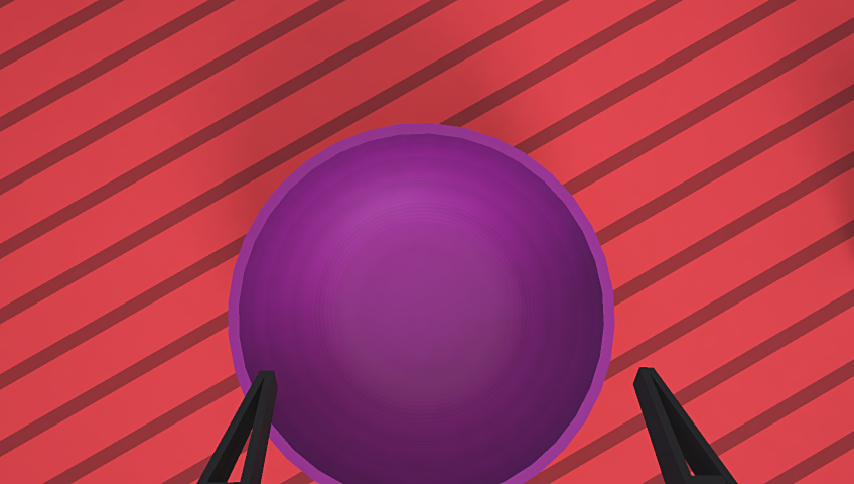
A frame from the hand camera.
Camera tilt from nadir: 4 deg
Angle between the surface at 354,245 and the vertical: 61 deg
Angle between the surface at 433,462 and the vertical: 36 deg
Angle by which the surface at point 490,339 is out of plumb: 90 deg
